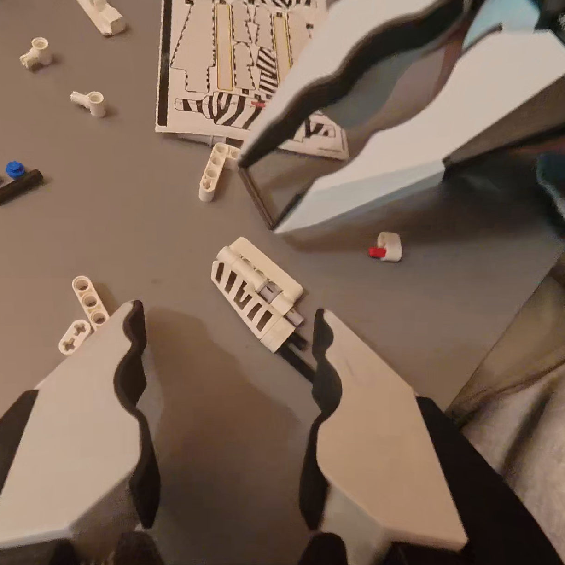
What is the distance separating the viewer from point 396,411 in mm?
86

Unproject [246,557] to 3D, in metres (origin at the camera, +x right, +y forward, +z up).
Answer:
(-0.013, 0.120, -0.102)

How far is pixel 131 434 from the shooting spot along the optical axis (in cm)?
7.1

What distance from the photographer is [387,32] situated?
6.17 inches

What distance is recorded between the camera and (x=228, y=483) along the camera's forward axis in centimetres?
13.0

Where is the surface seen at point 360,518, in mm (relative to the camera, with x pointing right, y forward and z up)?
(14, 61, -42)

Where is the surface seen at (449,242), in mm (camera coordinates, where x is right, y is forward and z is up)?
(88, 221, 16)

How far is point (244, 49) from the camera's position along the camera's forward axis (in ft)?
0.796

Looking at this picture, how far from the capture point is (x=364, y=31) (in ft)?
0.513

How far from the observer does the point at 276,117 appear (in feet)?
0.535

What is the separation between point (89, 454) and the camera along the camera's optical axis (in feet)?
0.213

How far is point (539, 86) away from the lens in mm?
136
